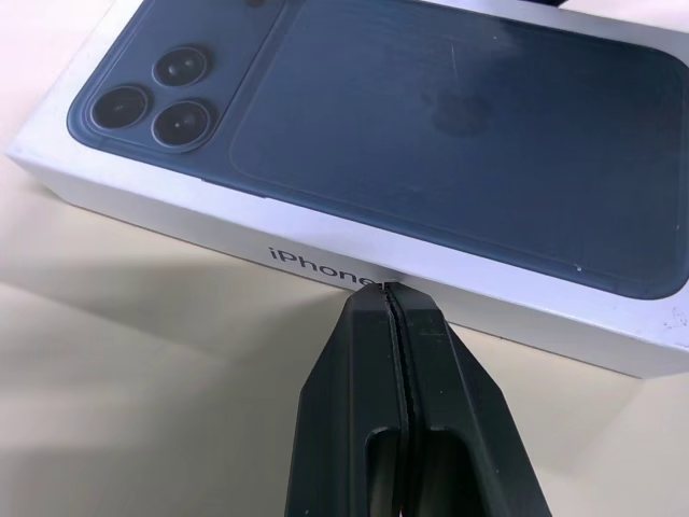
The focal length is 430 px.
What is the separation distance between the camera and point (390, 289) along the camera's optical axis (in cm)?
8.9

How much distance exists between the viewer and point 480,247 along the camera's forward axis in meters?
0.090

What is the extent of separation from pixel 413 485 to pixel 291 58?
101mm

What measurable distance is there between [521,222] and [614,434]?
0.057 meters

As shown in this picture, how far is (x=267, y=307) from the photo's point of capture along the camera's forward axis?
11.3 centimetres

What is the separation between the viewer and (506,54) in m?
0.110

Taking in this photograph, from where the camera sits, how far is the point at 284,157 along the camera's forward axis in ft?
0.323

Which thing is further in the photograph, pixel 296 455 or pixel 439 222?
pixel 439 222

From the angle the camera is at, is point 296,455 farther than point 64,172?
No

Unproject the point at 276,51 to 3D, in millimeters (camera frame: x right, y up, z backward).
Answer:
(-18, 55, -110)

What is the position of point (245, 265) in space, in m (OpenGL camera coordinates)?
(-0.027, -0.001, -0.118)

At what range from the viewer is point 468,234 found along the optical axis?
91 mm

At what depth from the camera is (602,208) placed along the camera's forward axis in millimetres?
93

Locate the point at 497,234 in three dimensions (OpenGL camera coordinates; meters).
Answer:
(0.033, 0.006, -0.091)

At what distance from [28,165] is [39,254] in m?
0.028

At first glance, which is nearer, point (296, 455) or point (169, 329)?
point (296, 455)

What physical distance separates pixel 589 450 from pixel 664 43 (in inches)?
4.19

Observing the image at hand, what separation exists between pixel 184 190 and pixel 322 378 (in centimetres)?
5.9

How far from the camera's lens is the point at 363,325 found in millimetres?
73

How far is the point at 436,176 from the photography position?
0.316 ft

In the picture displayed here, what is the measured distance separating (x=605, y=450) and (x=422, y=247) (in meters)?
0.066
